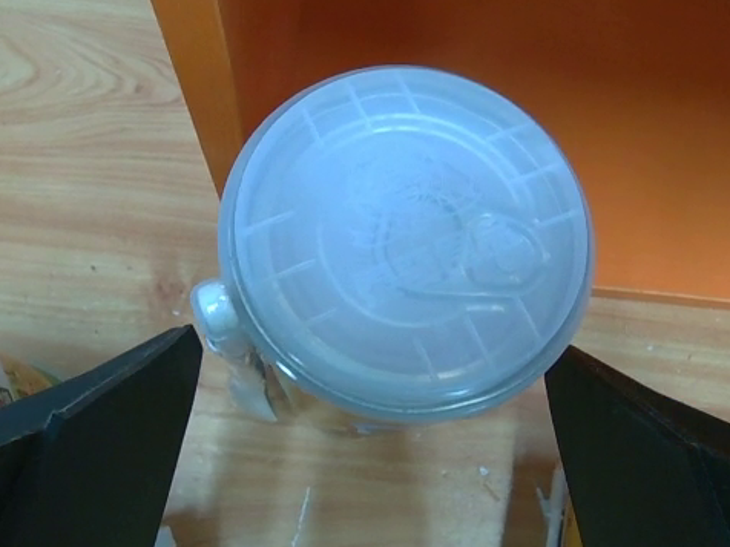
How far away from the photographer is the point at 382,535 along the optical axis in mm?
219

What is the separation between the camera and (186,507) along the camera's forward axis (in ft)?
0.708

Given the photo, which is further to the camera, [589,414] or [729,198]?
[729,198]

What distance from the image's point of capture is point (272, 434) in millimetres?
226

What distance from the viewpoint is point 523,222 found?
0.337 ft

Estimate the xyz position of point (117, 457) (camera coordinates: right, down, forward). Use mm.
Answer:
(-44, 32, 105)

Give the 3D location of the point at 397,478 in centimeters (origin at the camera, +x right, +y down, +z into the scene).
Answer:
(1.2, 7.7, 22.5)

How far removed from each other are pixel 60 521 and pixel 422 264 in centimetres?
6.7

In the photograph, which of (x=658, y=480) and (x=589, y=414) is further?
(x=589, y=414)

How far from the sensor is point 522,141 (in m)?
0.106

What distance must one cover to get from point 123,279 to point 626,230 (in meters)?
0.209

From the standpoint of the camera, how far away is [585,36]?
28.2cm

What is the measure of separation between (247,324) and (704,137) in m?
0.257

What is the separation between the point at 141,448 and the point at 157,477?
13 mm

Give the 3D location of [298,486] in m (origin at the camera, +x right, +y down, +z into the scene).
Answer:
(-0.025, 0.079, 0.221)

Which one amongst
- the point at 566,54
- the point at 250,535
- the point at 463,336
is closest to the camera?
the point at 463,336

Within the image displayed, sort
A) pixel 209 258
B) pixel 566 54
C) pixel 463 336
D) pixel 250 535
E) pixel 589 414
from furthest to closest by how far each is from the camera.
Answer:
pixel 566 54
pixel 209 258
pixel 250 535
pixel 589 414
pixel 463 336

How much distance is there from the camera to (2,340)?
22.8cm

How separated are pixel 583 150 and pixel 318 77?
121 mm

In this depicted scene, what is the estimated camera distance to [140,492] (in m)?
0.116

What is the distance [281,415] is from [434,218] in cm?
14.1

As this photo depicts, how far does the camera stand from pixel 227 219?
0.100 meters

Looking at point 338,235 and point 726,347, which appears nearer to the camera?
point 338,235
